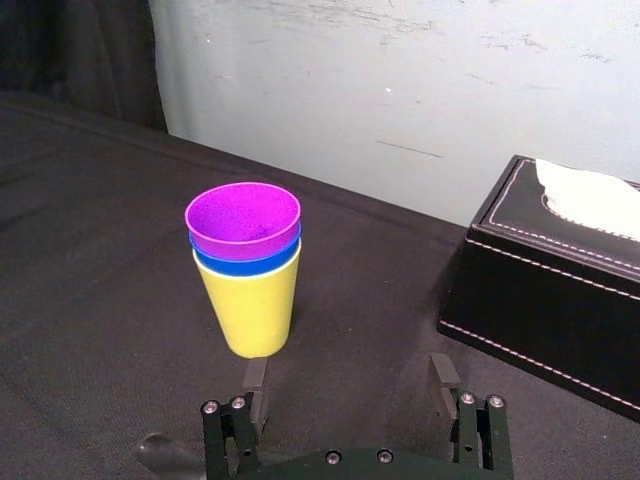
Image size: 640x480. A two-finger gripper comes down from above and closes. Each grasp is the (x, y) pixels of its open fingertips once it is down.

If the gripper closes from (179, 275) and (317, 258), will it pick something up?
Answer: Yes

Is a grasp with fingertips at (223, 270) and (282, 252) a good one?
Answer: No

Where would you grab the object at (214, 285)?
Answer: [[174, 258], [317, 243]]

